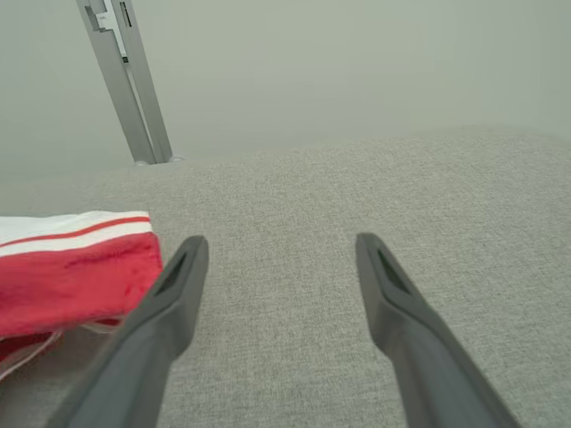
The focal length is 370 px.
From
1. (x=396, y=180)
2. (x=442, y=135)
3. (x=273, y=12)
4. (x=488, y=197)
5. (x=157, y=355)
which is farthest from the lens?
(x=273, y=12)

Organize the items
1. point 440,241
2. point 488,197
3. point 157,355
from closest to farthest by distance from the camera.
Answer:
point 157,355 → point 440,241 → point 488,197

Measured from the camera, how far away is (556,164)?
0.33 meters

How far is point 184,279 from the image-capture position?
0.285 ft

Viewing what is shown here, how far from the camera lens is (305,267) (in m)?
0.23

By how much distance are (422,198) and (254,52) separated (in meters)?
0.43

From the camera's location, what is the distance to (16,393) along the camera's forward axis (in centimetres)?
17.5

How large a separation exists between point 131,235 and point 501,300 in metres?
0.20

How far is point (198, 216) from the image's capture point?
0.29 m

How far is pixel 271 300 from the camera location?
213mm

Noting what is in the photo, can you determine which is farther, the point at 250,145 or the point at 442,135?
the point at 250,145

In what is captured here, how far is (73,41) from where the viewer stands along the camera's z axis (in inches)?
22.37

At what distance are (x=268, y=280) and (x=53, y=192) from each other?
25.7 cm

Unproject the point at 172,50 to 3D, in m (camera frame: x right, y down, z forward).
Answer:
(-0.182, -0.265, 0.592)

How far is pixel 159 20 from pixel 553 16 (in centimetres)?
63.5

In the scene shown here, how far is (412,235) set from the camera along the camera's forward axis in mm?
252

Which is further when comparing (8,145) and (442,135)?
(8,145)

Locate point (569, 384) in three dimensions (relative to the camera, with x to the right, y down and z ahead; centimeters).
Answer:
(12.5, 7.5, 16.4)

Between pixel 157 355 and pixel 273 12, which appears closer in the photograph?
pixel 157 355

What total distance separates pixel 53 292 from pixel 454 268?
21.3 centimetres

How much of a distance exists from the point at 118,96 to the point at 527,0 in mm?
686

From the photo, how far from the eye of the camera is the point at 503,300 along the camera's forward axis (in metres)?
0.20

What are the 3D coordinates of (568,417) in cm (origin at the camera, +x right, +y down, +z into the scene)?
(11.7, 8.4, 15.4)
